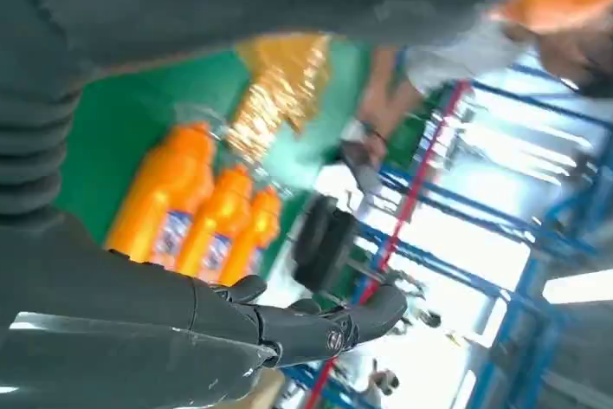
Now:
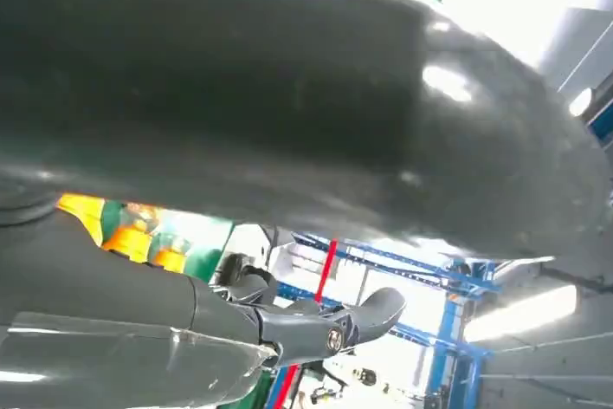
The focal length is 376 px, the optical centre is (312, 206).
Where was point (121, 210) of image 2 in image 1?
[227, 150]
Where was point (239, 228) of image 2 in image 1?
[327, 170]
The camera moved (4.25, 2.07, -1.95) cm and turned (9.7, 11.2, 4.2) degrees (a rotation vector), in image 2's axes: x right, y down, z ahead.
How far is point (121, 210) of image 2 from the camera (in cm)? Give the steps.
Match in image 1: (227, 150)
Lens distortion: small
Without the rotation = (227, 150) rotated by (-9.7, -11.2, -4.2) degrees = (144, 222)
Parallax in x = 144 - 121 = 23 px
Pixels from centre = 144 - 312 = -168 px
Depth = (focal length × move right - pixels from centre × move ahead) / parallax = (376 × 4.25 - (-168) × (-1.95)) / 23 = (1598 - 327.6) / 23 = 1270.4 / 23 = 55.2 cm
